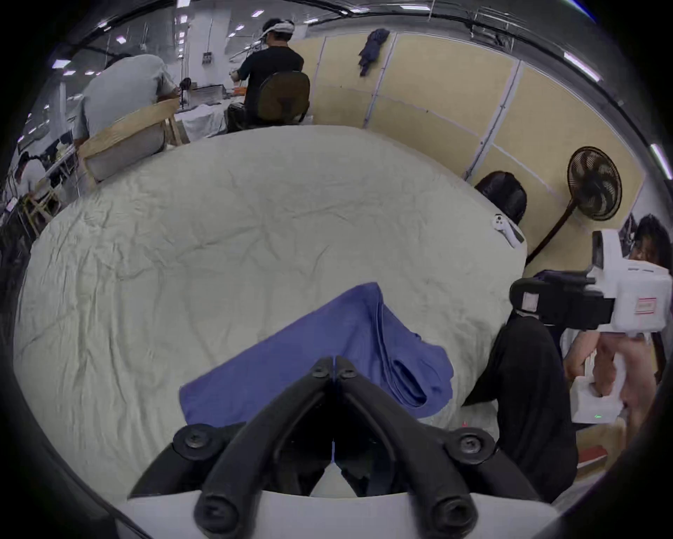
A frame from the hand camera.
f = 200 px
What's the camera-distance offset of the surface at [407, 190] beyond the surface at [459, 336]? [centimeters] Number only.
26.8
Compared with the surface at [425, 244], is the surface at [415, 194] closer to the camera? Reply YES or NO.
NO
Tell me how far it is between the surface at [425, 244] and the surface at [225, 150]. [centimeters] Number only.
70.0
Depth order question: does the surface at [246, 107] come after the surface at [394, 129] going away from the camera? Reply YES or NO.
NO
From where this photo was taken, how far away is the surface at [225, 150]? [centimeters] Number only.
54.6
